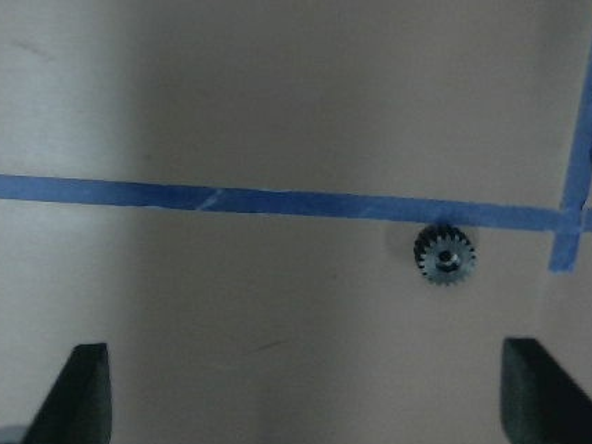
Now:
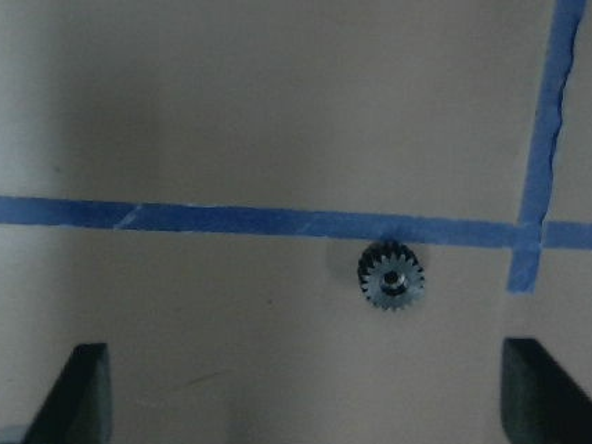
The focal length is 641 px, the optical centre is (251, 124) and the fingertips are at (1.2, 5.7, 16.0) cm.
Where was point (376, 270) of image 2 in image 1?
[432, 249]
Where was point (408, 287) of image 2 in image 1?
[461, 264]
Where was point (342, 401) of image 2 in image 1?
[398, 369]
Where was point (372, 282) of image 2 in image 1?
[428, 260]
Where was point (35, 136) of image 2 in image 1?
[127, 126]
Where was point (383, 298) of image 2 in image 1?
[438, 274]
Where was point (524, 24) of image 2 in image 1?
[568, 29]
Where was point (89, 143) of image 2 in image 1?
[175, 132]
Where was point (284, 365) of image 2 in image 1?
[345, 335]
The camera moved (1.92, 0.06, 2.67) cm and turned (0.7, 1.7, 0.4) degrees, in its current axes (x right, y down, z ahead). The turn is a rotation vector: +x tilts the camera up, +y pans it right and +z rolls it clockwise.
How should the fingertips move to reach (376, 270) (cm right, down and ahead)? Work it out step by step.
Match in image 1: (432, 249)
Lens distortion: small
Corrected for the turn = (432, 249) rotated by (-0.7, -1.7, -0.4) degrees = (413, 255)
Parallax in x = 413 − 376 = 37 px
Pixels from centre = 413 − 251 = 162 px
Depth = (focal length × move right − pixels from centre × move ahead) / parallax = (641 × 1.92 − 162 × 2.67) / 37 = (1230.72 − 432.54) / 37 = 798.18 / 37 = 21.6 cm
Right of the camera = (x − centre x) × depth / focal length = (376 − 251) × 21.6 / 641 = 4.2 cm
Down from the camera = (y − centre y) × depth / focal length = (270 − 124) × 21.6 / 641 = 4.9 cm
From the fingertips = (right, down, depth) − fingertips = (4.2, 4.9, 21.6) − (1.2, 5.7, 16.0) = (3.0, -0.8, 5.6) cm
If I closed now, would that point be between the fingertips? no
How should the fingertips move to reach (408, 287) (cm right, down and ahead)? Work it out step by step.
Match in image 1: (461, 264)
Lens distortion: small
Corrected for the turn = (461, 264) rotated by (-0.7, -1.7, -0.4) degrees = (442, 269)
Parallax in x = 442 − 408 = 34 px
Pixels from centre = 442 − 251 = 191 px
Depth = (focal length × move right − pixels from centre × move ahead) / parallax = (641 × 1.92 − 191 × 2.67) / 34 = (1230.72 − 509.97) / 34 = 720.75 / 34 = 21.2 cm
Right of the camera = (x − centre x) × depth / focal length = (408 − 251) × 21.2 / 641 = 5.2 cm
Down from the camera = (y − centre y) × depth / focal length = (287 − 124) × 21.2 / 641 = 5.4 cm
From the fingertips = (right, down, depth) − fingertips = (5.2, 5.4, 21.2) − (1.2, 5.7, 16.0) = (4.0, -0.3, 5.2) cm
If I closed now, would that point be between the fingertips? no
